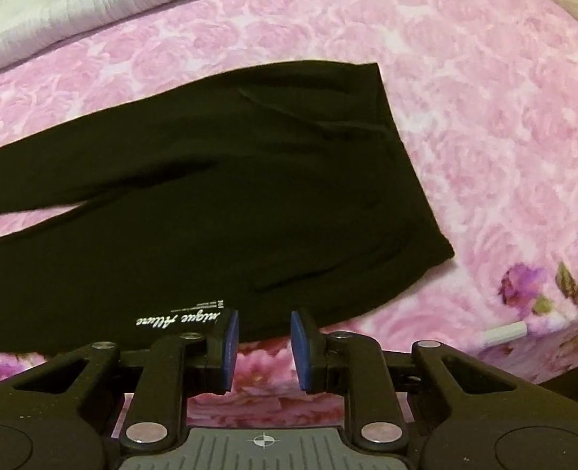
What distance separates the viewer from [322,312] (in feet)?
1.27

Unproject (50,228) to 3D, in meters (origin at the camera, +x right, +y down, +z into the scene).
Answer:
(-0.342, -0.007, 0.501)

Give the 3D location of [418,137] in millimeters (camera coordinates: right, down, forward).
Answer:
(167, -123, 484)

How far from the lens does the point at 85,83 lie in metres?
0.69

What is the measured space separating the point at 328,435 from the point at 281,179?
0.42 m

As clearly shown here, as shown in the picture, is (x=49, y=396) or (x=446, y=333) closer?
(x=49, y=396)

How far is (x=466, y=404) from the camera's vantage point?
64 mm

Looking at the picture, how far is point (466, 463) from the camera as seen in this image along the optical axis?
1.94 inches

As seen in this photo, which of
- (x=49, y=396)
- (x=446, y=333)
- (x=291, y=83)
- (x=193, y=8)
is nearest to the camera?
(x=49, y=396)

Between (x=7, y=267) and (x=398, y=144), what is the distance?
574mm

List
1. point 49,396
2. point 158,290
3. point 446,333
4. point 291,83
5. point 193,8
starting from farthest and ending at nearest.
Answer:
point 193,8 > point 291,83 > point 158,290 > point 446,333 > point 49,396

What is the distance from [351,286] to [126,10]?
2.655 feet

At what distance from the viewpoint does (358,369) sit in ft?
0.27

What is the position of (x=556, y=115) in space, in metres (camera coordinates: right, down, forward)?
(0.387, -0.166, 0.462)

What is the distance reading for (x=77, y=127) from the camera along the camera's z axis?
618 mm

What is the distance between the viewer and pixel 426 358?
0.08 m

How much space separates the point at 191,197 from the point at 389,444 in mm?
448

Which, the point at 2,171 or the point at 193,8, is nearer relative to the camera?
the point at 2,171

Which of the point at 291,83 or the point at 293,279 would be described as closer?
the point at 293,279

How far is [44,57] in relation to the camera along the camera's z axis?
31.07 inches

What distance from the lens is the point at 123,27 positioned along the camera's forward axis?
30.28 inches

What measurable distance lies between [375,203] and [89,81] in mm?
622

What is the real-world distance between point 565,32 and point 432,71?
0.33m
